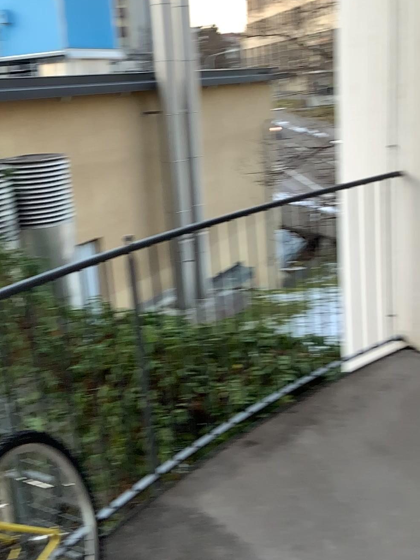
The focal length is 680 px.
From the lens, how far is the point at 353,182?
413 centimetres

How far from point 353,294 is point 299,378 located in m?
1.08

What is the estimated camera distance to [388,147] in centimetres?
386

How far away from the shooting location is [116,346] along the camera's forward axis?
2590 millimetres

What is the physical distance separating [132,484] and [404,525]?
101 centimetres

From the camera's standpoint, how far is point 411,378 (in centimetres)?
362

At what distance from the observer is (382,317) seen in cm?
422

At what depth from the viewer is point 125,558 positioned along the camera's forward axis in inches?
95.1

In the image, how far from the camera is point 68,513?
7.34 feet

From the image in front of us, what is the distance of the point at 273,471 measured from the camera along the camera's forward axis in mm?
2874

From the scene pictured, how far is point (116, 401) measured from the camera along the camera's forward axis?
259cm

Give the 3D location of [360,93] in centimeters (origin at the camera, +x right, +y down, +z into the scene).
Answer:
(88, -110, 397)

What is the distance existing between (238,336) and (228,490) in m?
0.71

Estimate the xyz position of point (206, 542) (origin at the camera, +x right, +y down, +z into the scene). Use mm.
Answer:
(-16, 921, 2483)

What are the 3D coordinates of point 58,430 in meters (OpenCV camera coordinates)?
(-0.51, 0.50, 2.30)

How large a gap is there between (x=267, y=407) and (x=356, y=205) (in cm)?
154
